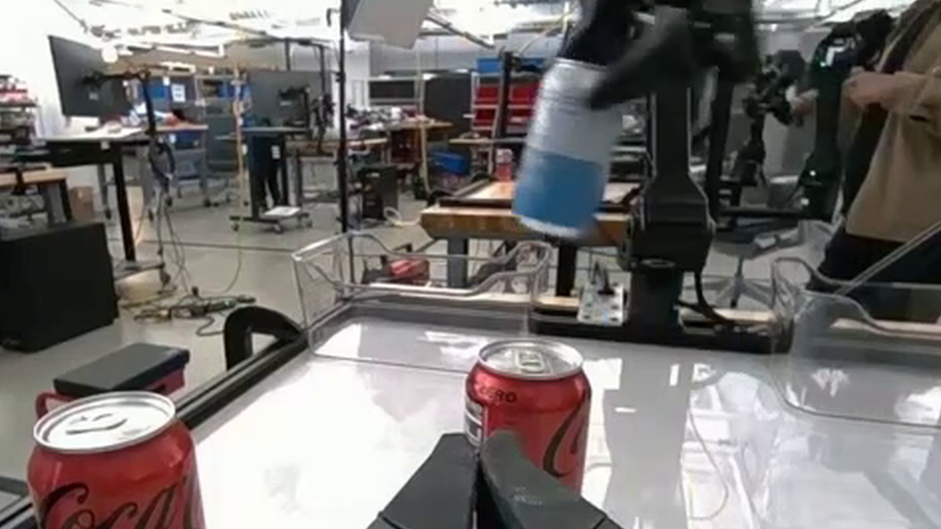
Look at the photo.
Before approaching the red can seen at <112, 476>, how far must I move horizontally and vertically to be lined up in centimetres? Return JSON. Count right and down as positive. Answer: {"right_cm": -13.1, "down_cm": 7.4}
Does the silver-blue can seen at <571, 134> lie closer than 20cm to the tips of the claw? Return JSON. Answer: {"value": false}
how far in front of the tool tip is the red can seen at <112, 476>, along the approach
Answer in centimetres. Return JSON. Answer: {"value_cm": 12.2}
